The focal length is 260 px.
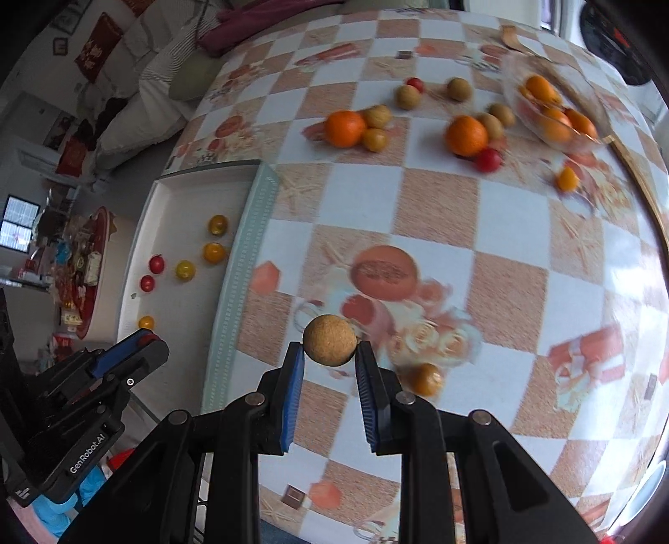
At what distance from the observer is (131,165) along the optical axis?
1631 mm

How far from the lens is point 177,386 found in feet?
0.793

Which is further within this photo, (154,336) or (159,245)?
(159,245)

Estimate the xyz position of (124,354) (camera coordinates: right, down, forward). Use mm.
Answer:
(-149, 50, 140)

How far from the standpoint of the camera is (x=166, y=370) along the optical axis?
0.827 ft

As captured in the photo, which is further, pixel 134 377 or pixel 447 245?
pixel 447 245

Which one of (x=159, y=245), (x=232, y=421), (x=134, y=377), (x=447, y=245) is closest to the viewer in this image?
(x=232, y=421)

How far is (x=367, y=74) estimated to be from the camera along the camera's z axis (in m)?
0.227

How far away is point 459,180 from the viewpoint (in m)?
0.177

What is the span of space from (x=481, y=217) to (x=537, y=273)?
0.202 feet

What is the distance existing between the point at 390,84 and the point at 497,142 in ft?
0.440

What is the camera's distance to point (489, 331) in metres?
0.154

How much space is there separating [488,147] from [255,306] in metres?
0.242

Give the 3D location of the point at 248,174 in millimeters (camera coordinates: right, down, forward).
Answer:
(-83, -115, 240)

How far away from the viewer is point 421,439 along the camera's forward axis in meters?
0.058

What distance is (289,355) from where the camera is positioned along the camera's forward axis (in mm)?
108

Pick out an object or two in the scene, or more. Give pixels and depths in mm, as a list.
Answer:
- checkered tablecloth [439, 209]: 180 mm
- small orange fruit [425, 378]: 150 mm

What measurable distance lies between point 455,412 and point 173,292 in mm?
307
